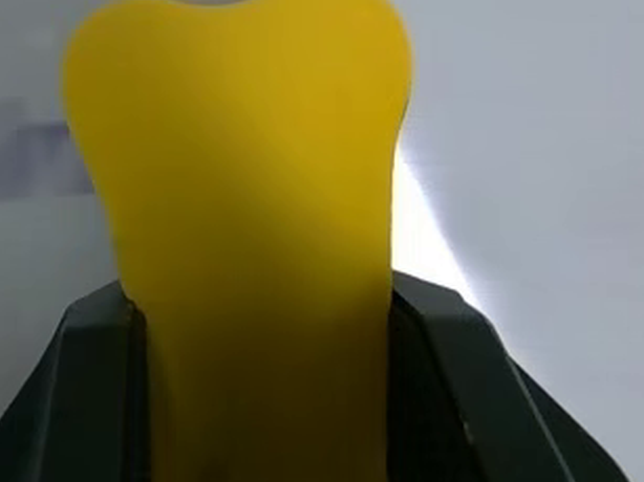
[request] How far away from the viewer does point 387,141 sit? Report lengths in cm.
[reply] about 8.5 centimetres
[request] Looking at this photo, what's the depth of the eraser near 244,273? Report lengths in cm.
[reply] about 8.3 centimetres
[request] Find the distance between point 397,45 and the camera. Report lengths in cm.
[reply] about 8.5 centimetres
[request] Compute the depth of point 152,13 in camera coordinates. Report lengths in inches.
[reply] about 3.1 inches
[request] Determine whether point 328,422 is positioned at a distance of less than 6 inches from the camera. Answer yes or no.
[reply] yes
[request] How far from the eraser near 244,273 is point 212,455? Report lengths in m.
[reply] about 0.019 metres
